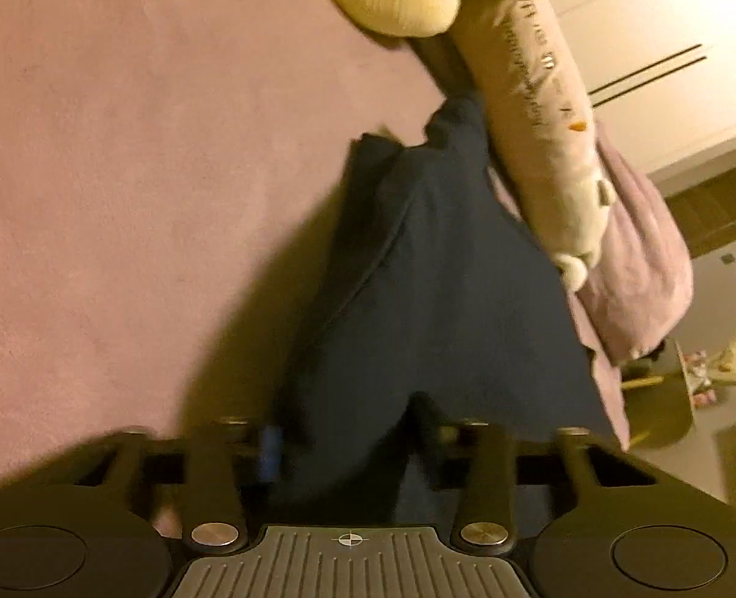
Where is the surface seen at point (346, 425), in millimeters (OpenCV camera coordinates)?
(-6, 37, 130)

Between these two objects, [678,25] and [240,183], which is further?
[678,25]

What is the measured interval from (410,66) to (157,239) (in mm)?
401

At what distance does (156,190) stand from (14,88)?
0.07m

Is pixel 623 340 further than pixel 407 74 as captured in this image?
Yes

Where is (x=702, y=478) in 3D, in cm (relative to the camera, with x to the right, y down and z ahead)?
(157.9, 84.6, 159.7)

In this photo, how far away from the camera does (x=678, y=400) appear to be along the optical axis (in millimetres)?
1945

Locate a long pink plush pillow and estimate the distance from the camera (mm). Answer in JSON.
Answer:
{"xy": [549, 115], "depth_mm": 494}

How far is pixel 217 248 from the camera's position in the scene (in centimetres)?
16.7

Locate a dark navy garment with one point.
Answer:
(439, 291)

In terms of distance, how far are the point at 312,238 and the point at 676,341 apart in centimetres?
281.1

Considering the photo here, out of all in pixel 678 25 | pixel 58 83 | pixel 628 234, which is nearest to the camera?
pixel 58 83

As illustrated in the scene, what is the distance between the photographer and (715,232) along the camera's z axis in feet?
8.59

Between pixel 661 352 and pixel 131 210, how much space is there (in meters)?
2.77

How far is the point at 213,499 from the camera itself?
0.07 metres

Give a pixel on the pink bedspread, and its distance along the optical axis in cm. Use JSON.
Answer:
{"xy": [73, 163], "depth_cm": 12.4}

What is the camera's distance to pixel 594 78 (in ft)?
5.39

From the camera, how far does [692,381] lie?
172.6 centimetres

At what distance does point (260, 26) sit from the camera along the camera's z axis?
246mm

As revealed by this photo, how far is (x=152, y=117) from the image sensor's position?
0.16m
